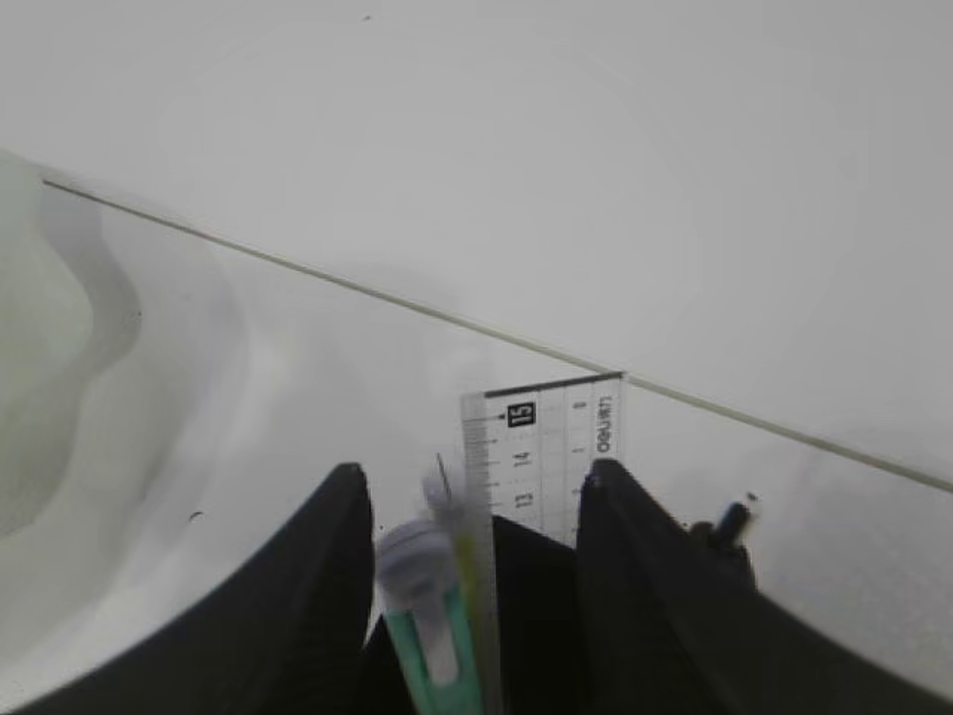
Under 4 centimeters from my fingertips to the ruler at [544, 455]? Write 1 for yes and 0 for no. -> 1
